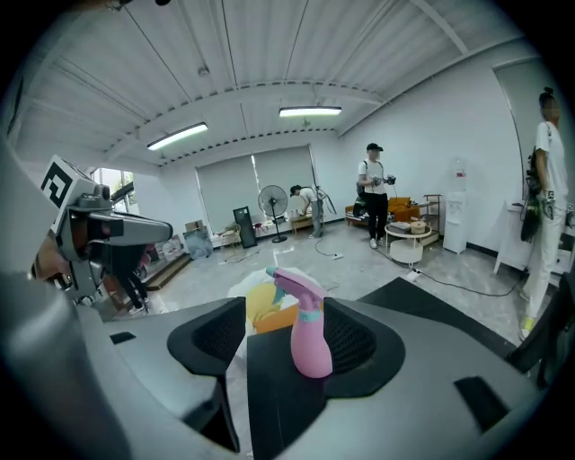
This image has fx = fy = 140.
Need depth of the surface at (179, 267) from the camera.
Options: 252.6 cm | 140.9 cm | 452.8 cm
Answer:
252.6 cm
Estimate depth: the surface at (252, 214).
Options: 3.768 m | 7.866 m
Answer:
3.768 m
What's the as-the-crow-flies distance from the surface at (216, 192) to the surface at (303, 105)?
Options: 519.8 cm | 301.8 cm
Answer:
301.8 cm
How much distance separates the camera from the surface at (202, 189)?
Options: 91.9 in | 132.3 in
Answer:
132.3 in
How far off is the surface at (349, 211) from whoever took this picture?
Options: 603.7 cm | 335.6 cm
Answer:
335.6 cm
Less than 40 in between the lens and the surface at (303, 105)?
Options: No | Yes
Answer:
No
